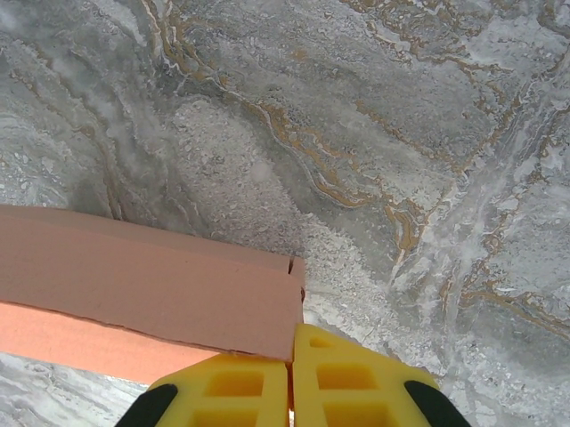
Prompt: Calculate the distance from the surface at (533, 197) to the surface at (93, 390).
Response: 296 millimetres.

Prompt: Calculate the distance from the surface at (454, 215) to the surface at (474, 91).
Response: 74 millimetres.

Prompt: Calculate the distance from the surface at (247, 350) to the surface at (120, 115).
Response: 194 millimetres.

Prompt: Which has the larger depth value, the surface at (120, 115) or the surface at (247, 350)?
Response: The surface at (120, 115).

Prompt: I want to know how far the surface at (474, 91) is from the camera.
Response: 202 millimetres.

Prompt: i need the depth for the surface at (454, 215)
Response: 204 millimetres.

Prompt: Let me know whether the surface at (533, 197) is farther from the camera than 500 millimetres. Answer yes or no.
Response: No.

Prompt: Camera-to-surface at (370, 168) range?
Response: 207 millimetres.

